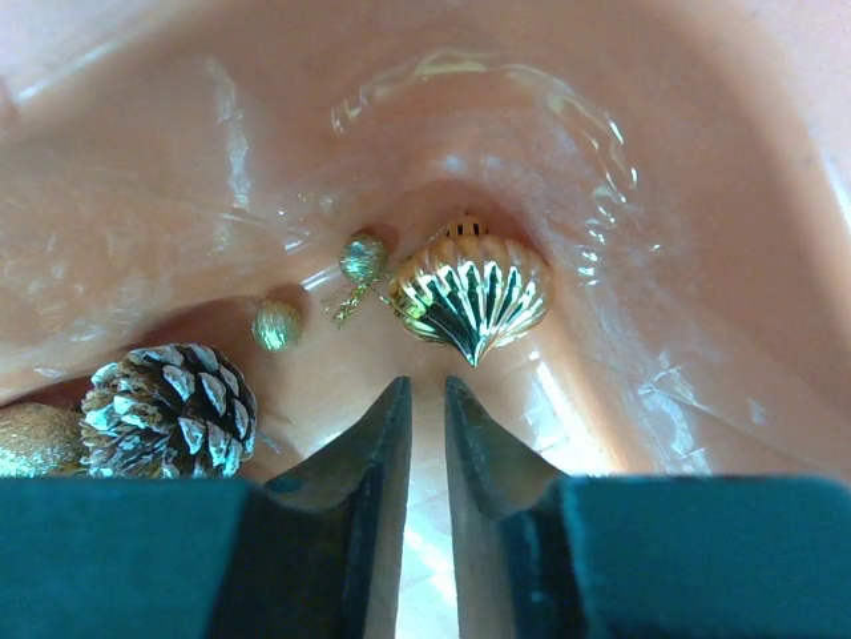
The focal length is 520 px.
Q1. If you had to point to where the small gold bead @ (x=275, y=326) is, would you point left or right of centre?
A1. left

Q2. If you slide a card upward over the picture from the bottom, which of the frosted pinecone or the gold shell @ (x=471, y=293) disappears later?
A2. the gold shell

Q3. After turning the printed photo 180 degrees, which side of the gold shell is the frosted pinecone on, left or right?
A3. right

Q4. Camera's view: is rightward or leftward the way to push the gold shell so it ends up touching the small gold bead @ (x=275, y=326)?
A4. leftward

